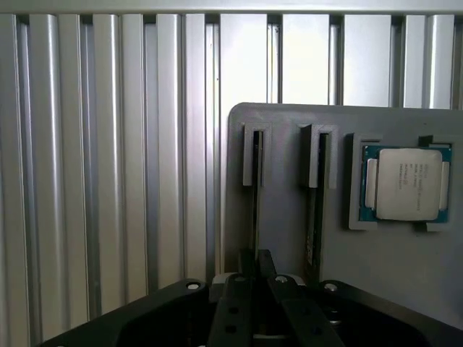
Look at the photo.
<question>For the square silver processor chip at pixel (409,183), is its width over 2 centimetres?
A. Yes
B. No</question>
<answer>A</answer>
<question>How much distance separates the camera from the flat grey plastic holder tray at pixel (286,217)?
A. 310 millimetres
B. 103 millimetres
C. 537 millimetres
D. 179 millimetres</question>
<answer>D</answer>
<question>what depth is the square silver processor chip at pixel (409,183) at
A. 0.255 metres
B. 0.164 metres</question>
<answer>B</answer>
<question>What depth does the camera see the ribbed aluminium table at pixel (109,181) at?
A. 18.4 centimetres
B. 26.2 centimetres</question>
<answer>A</answer>
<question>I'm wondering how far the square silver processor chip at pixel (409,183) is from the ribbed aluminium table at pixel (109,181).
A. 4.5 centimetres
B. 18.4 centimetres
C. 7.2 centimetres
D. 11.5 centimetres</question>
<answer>B</answer>
